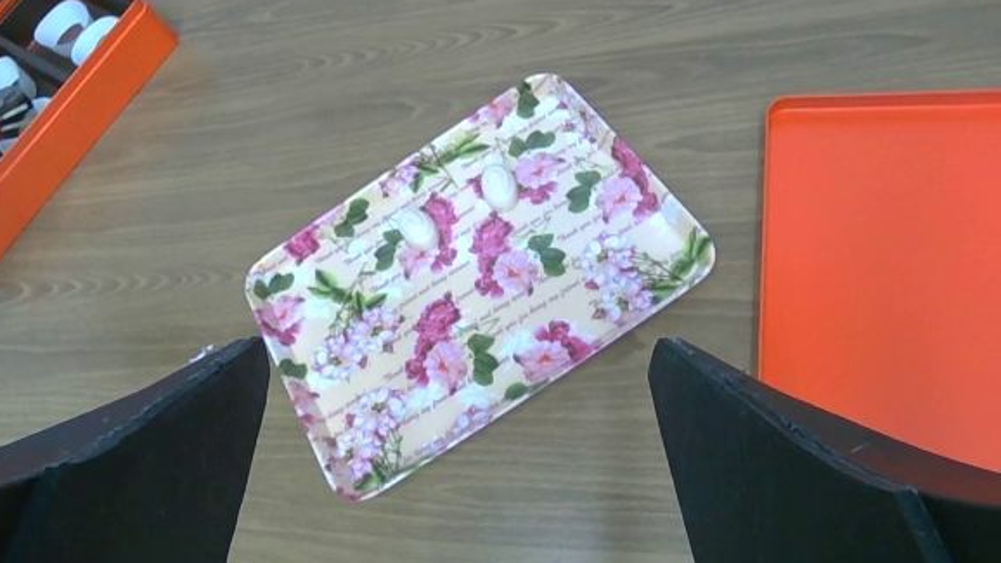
Input: Check whether the width of the flowered tray is under 20 cm. True or false?
Output: false
Input: Distance of the orange box seen at (66, 158) relative to the flowered tray seen at (586, 238) (cm)?
Output: 51.9 cm
Input: Is the orange box nearer the camera than the flowered tray, or is it the reverse?
Output: the flowered tray
Input: Seen from the camera, which is farther off, the table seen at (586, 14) or the flat orange lid?
Output: the table
